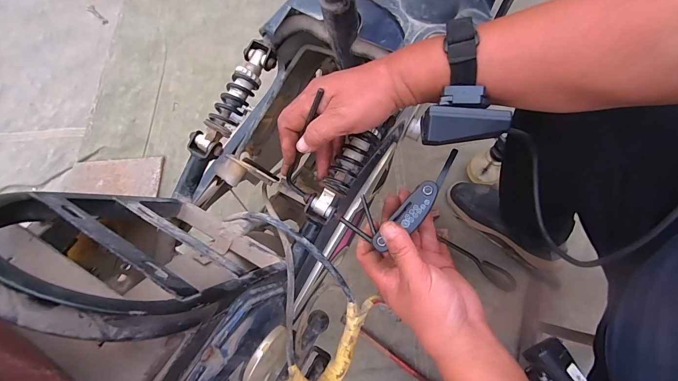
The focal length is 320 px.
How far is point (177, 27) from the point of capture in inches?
42.66

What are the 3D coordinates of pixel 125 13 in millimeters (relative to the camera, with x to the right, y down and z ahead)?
(-742, -617, 1128)

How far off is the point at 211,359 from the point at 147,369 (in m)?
0.058

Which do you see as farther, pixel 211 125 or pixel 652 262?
pixel 211 125

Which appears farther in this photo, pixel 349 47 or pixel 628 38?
pixel 349 47

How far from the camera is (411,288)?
0.290 m

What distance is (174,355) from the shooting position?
210 millimetres

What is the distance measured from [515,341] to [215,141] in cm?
70.2

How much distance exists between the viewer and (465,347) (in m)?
0.277

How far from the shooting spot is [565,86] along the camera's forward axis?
25.0cm

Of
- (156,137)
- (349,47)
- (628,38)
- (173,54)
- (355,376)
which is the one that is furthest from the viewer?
(173,54)

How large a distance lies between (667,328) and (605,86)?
182 millimetres

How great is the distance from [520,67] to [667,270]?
0.193m

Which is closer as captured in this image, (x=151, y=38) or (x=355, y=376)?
(x=355, y=376)

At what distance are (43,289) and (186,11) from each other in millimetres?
1218

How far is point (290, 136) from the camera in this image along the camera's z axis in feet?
1.067

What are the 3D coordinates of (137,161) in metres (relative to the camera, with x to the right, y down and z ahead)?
(-0.552, -0.079, 0.889)

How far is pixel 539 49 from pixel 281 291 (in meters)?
0.308

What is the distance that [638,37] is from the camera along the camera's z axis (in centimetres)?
21.8

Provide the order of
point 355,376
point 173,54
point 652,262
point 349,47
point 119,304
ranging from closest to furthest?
point 119,304 < point 652,262 < point 349,47 < point 355,376 < point 173,54

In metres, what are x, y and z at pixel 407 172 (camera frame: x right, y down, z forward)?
(0.174, -0.044, 0.821)

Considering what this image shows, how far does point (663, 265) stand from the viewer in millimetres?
254

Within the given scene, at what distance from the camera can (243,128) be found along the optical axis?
1.475ft
